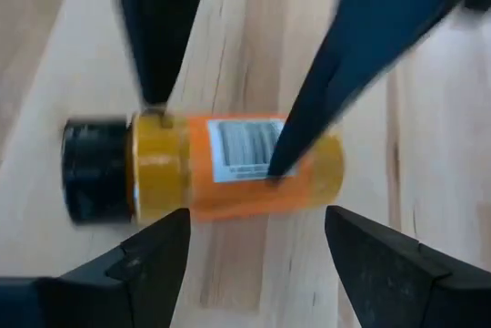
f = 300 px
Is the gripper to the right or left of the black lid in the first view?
right

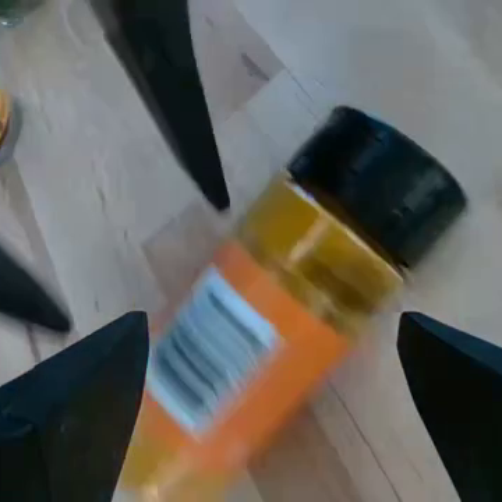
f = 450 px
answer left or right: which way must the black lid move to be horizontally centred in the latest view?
left

